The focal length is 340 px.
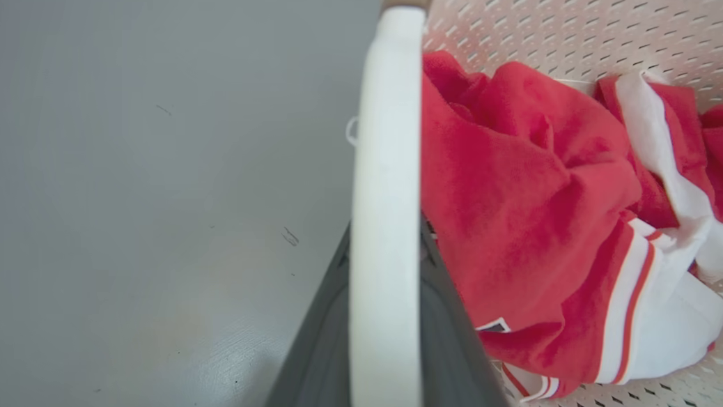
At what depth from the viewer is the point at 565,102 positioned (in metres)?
0.144

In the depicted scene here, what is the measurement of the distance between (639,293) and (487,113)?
0.380ft

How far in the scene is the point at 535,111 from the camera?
0.443 ft

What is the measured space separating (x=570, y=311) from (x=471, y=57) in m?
0.137

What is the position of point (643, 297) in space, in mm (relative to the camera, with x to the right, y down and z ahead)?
(137, 46, 156)

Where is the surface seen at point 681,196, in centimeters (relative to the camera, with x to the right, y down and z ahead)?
(17.3, -0.4, 17.2)

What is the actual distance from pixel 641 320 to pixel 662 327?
0.086ft

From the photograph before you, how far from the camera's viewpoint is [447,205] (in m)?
0.110

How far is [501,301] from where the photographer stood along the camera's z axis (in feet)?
0.371

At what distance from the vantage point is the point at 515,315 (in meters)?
0.119

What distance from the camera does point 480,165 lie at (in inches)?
4.52

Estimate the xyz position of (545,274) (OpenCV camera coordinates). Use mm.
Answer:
(61, 23, 110)

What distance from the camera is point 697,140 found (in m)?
0.184

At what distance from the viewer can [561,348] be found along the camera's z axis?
154 millimetres

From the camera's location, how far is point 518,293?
0.112m

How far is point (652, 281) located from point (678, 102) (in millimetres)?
116

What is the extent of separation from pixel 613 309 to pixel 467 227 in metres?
0.102
